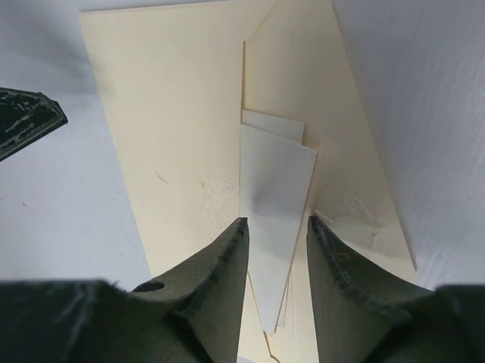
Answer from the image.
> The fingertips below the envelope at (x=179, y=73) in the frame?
yes
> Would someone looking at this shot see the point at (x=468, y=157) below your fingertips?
no
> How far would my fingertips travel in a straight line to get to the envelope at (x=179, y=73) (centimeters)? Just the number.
8.2
